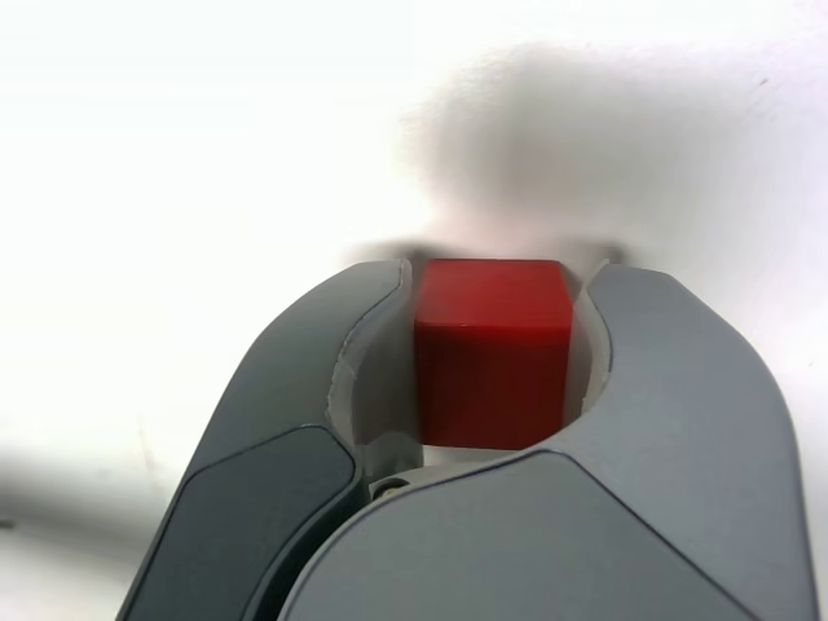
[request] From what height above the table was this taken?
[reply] About 15.2 cm.
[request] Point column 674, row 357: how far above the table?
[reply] About 8.3 cm.
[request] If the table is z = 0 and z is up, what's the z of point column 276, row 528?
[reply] About 11.2 cm.
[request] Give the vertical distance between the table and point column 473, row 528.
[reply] About 11.4 cm.
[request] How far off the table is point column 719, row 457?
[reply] About 10.3 cm.
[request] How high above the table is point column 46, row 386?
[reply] About 0.0 cm.
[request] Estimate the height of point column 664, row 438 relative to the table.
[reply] About 10.0 cm.
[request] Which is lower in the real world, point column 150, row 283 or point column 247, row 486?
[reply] Point column 150, row 283.
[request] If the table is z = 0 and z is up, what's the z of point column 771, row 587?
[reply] About 11.8 cm.
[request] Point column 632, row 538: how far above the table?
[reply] About 11.4 cm.
